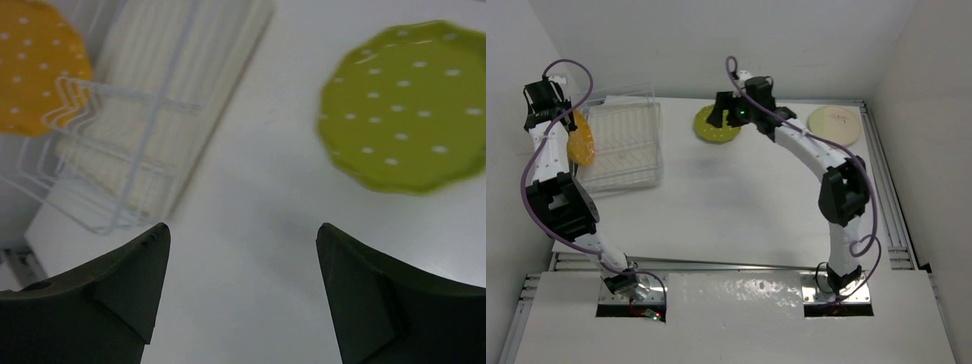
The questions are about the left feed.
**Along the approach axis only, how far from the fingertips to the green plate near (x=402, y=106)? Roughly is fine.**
20 centimeters.

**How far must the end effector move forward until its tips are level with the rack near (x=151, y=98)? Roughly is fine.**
35 centimeters.

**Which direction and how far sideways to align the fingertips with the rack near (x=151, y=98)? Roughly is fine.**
Left: 15 centimeters.

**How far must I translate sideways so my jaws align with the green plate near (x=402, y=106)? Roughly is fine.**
Right: 18 centimeters.

